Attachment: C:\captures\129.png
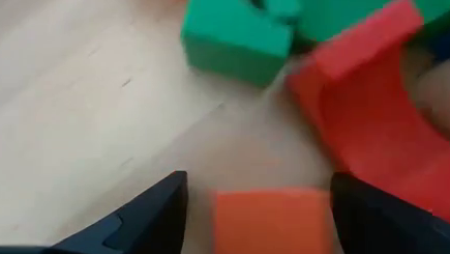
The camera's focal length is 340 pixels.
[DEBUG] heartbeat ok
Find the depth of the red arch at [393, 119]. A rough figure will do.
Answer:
100 millimeters.
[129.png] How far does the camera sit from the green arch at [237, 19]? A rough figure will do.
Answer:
89 millimeters.
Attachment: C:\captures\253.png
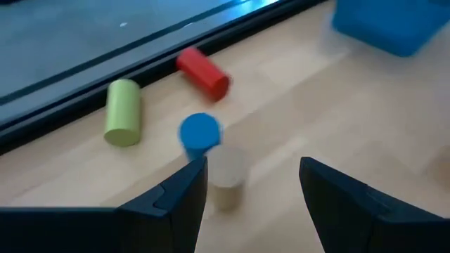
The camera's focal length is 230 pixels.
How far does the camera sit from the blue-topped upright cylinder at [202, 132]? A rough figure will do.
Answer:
157 millimeters.
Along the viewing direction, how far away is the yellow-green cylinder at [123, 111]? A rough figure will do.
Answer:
206 millimeters.
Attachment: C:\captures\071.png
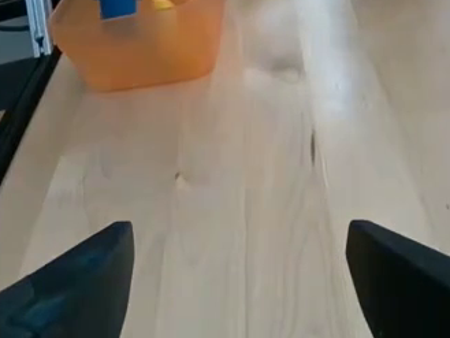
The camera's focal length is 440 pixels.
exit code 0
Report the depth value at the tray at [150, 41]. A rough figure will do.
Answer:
339 millimeters.
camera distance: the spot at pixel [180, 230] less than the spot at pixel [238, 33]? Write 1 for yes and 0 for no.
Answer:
1
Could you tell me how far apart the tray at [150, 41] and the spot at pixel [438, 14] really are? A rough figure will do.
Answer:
223 millimeters.
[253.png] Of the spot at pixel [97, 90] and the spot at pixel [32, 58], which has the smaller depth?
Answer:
The spot at pixel [97, 90].
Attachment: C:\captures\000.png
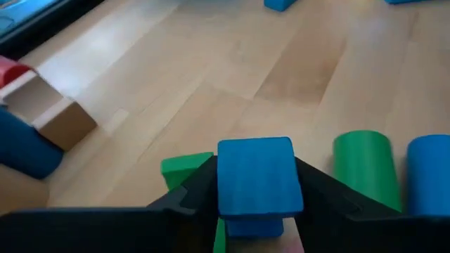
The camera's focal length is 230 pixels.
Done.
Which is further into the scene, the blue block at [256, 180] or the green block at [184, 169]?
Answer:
The green block.
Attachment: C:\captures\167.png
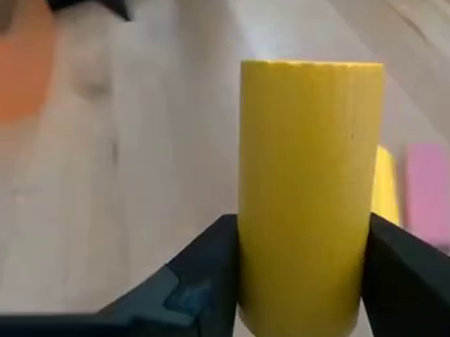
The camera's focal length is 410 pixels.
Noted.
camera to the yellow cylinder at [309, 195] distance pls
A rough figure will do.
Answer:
82 millimeters.
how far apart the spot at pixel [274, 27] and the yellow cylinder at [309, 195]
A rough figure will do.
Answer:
383 millimeters.
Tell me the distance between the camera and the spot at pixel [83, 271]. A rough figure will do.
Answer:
296 millimeters.
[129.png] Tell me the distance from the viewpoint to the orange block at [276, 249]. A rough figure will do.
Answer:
84 millimeters.
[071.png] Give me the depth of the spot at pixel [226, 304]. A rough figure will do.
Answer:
229 millimeters.
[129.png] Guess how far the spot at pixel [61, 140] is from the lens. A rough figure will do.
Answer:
111 millimeters.
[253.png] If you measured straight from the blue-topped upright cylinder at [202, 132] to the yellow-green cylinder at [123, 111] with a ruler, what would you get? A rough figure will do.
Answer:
93 millimeters.
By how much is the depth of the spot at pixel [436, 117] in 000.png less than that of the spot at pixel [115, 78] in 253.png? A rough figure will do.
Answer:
81 millimeters.
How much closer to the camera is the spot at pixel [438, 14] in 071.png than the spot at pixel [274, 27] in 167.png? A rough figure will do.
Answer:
75 millimeters.
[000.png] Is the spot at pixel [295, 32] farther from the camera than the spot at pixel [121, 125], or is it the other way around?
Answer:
The spot at pixel [295, 32].
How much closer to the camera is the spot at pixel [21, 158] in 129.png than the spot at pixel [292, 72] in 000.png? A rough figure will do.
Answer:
83 millimeters.
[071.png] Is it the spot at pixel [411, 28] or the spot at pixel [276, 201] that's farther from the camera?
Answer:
The spot at pixel [411, 28].
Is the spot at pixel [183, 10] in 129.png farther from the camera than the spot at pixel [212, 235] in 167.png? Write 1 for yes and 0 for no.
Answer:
1
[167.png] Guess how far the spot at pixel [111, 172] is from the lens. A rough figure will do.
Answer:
353 millimeters.
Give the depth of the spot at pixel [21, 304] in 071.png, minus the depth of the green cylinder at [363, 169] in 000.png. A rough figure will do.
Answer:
-50 millimeters.
